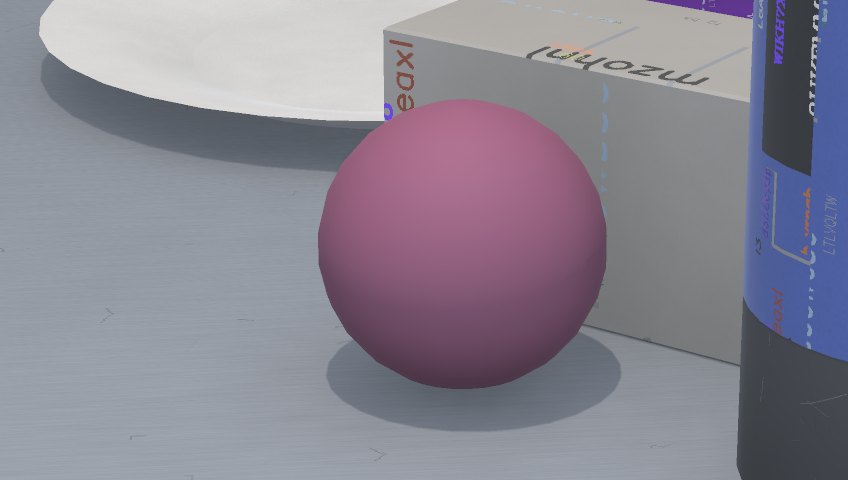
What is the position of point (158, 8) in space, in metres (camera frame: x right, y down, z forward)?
(-0.089, -0.078, 0.890)

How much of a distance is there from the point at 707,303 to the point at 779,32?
11.8 centimetres

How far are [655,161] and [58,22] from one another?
0.29m

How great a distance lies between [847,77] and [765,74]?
2.6 cm

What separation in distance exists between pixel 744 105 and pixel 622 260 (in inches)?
2.17

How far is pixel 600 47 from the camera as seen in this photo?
645 millimetres

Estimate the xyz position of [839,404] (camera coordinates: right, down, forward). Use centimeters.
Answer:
(8.4, 3.3, 53.4)

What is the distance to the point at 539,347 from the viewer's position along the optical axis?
23.44 inches

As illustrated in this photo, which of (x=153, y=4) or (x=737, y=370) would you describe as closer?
(x=737, y=370)

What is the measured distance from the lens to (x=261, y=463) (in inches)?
22.85

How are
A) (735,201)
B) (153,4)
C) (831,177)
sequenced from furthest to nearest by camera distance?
(153,4) > (735,201) > (831,177)

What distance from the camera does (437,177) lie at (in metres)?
0.58

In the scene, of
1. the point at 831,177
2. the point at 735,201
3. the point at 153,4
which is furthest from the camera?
the point at 153,4

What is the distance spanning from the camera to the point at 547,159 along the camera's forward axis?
59.2cm

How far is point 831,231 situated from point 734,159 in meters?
0.09

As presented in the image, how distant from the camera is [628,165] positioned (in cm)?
63.1

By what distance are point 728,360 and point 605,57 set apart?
0.08m

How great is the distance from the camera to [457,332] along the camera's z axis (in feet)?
1.92

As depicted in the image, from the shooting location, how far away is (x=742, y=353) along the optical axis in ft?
1.86

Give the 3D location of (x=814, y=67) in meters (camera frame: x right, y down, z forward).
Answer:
(0.076, -0.034, 0.517)

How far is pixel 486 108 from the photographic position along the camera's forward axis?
23.65 inches

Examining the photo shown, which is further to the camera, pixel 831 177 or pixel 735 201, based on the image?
pixel 735 201
